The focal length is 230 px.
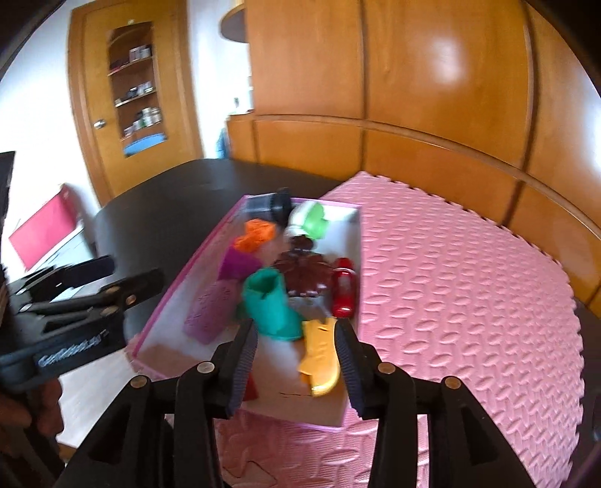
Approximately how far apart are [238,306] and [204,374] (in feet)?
0.504

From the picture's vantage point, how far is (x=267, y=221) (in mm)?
318

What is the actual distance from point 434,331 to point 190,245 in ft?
1.264

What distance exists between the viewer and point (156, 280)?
13.8 centimetres

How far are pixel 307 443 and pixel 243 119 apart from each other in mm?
873

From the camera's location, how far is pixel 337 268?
0.238 m

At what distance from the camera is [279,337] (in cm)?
20.4

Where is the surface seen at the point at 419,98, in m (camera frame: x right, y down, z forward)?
(0.256, -0.338, 0.336)

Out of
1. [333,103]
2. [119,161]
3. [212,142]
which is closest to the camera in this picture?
[333,103]

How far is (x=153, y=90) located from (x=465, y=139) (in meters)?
2.911

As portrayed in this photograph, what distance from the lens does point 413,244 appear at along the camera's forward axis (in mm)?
311

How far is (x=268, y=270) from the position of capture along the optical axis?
0.643 feet

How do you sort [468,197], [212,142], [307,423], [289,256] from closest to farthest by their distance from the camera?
[307,423] → [289,256] → [468,197] → [212,142]

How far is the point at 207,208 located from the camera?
1.586 feet

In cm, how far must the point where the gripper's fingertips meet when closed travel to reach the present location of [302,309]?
10.3

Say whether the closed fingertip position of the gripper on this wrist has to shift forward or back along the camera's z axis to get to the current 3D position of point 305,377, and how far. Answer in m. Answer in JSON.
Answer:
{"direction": "forward", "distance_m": 0.039}

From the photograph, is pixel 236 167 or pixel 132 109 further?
pixel 132 109

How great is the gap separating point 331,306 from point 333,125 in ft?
1.581

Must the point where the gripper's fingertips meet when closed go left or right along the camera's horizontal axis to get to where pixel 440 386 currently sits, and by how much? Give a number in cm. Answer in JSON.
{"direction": "right", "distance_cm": 5.8}

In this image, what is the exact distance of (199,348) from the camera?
196 millimetres

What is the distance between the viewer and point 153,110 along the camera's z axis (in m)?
1.832

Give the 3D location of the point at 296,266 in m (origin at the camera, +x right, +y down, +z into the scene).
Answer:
(0.000, 0.004, 0.224)

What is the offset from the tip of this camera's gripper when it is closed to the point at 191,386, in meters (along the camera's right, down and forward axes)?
(-0.036, 0.005, -0.065)

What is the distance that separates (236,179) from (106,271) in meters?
0.516

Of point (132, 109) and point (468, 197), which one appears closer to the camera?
point (468, 197)

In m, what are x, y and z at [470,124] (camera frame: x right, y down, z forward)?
(0.347, -0.273, 0.296)
